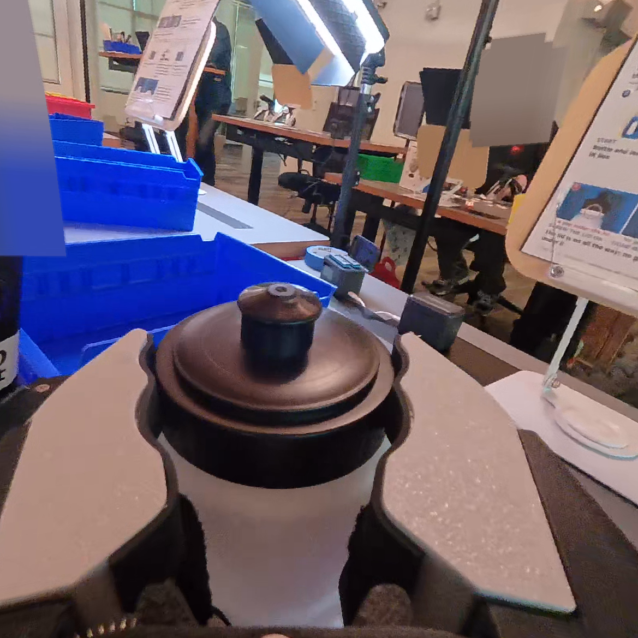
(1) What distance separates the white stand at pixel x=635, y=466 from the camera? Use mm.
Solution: about 470 mm
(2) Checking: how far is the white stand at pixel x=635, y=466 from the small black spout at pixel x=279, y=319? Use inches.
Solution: about 20.2 in
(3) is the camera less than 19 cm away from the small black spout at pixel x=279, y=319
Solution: yes
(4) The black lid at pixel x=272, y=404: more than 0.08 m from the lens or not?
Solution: yes
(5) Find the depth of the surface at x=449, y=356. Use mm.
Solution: about 634 mm
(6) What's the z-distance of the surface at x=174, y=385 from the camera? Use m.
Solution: about 0.105 m
